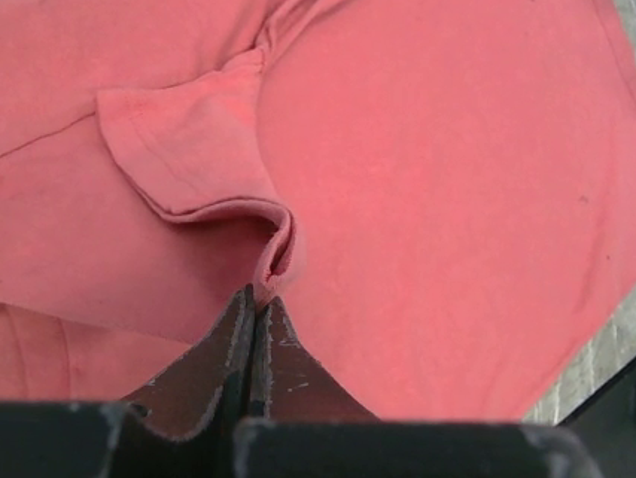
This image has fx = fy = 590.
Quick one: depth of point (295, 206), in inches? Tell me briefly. Depth: 13.6 in.
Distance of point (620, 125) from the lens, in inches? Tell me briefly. I'd say 21.2 in.
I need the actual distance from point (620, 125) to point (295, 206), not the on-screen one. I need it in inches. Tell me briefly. Around 14.0 in.
